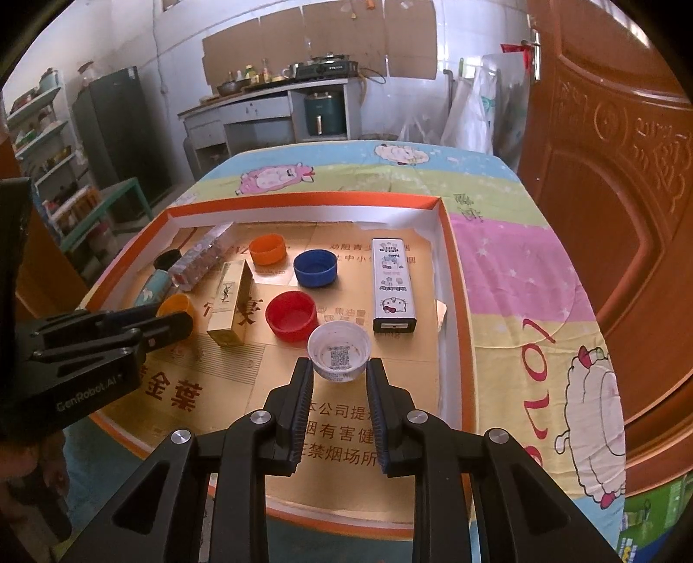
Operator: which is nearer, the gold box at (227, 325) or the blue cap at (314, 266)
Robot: The gold box
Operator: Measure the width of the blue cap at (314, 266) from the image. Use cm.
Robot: Approx. 2.9 cm
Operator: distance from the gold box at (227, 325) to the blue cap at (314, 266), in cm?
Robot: Approx. 7.6 cm
